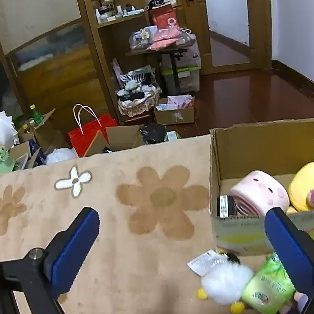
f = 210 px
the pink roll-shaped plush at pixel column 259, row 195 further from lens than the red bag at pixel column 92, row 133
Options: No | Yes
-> No
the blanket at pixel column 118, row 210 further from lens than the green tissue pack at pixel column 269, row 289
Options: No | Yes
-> Yes
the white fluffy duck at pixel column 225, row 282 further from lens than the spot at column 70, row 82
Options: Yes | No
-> No
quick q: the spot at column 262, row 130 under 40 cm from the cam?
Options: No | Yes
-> Yes
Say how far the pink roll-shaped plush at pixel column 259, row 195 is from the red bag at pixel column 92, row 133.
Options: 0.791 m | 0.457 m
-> 0.791 m
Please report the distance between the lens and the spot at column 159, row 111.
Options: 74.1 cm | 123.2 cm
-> 123.2 cm
